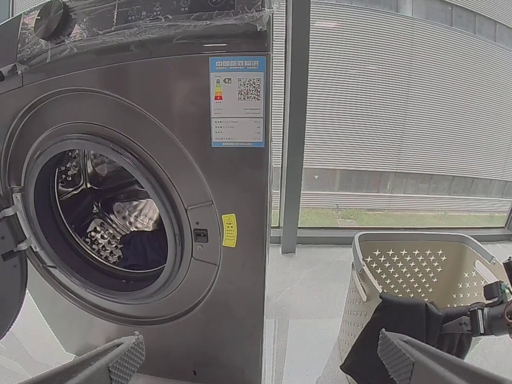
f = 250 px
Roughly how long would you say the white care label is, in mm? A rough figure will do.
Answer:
About 108 mm.
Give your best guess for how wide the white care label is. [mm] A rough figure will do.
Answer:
About 65 mm, judging by the image.
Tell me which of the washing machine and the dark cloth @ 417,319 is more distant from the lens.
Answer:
The dark cloth is more distant.
